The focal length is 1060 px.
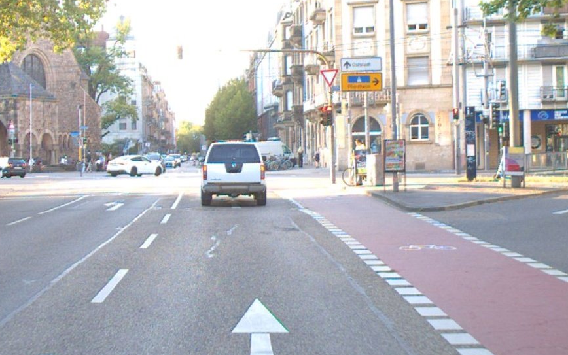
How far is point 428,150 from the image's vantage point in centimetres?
7410

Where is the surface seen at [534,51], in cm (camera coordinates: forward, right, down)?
(7155, 1707, -817)

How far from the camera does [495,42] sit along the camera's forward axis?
72.5 metres

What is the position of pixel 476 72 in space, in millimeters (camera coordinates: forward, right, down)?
(61890, 11304, -5886)

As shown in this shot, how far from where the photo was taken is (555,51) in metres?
70.7

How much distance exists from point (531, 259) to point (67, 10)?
114 feet

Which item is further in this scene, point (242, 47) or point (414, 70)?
point (414, 70)

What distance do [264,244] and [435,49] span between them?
5905cm

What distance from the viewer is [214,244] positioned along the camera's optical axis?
1675cm

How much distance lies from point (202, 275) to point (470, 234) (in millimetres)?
6823

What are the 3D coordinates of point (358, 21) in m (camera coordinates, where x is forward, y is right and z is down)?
(75.83, 5.38, -10.69)

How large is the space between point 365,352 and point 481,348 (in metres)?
0.93

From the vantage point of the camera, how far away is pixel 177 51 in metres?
46.1

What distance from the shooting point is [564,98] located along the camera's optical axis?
2810 inches

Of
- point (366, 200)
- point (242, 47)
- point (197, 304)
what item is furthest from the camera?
point (242, 47)

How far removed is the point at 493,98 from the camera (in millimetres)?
72619

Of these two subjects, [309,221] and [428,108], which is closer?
[309,221]

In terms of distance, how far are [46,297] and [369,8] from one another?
66494 millimetres

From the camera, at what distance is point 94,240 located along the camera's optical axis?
17924 millimetres

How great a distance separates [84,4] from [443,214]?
28796mm

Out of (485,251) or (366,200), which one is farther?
(366,200)

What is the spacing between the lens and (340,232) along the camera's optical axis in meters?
18.3

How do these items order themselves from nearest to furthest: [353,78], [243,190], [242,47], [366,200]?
1. [366,200]
2. [243,190]
3. [353,78]
4. [242,47]
